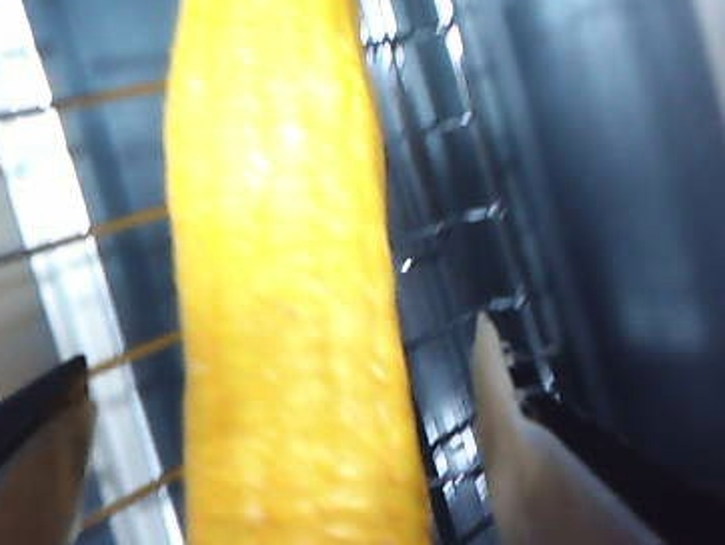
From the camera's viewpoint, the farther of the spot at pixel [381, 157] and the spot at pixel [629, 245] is the spot at pixel [629, 245].
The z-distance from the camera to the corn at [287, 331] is 13 centimeters.
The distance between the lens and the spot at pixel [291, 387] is 13 centimeters.
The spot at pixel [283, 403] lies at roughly 13 centimeters from the camera.
